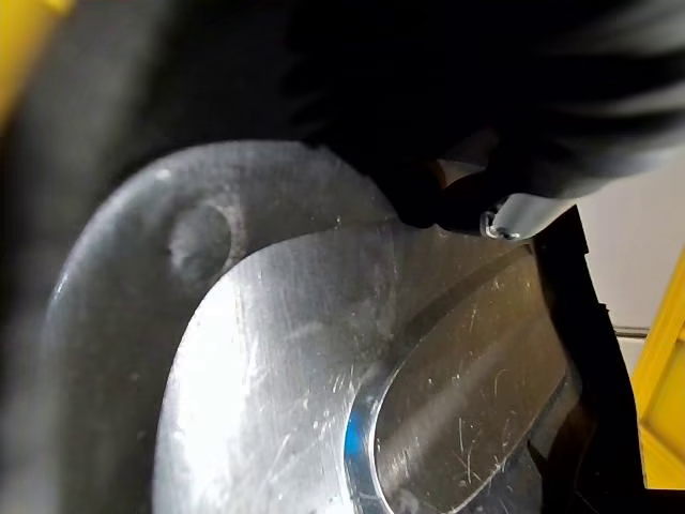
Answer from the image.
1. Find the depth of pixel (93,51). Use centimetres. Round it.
around 6 centimetres
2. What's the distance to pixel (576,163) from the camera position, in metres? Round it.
around 0.06 metres
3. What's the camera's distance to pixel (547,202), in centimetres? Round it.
around 7 centimetres
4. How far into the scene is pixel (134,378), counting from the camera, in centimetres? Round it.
around 7 centimetres
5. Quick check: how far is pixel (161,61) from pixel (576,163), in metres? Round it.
around 0.08 metres
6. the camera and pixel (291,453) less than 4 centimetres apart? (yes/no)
no
